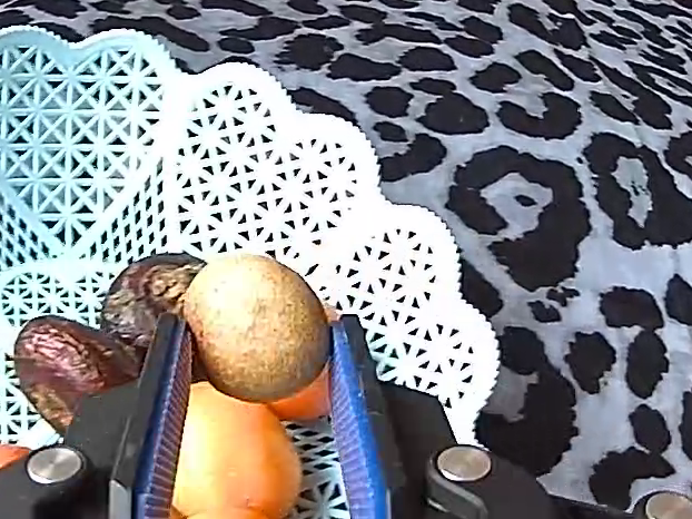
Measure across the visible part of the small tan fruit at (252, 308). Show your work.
Physical size: about 2.7 cm
Endpoints: (234, 254), (282, 398)
Apparent size = sqrt((282 - 234)^2 + (398 - 254)^2) = 152 px
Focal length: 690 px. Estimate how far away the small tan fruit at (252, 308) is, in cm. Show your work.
Distance from the camera = focal length * physical size / apparent size = 690 * 2.7 / 152 = 12.3 cm
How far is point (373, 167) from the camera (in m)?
0.218
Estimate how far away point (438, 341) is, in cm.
19.1
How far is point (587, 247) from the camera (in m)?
0.274
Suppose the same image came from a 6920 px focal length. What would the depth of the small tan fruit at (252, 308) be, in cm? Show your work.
Distance from the camera = focal length * physical size / apparent size = 6920 * 2.7 / 152 = 122.9 cm
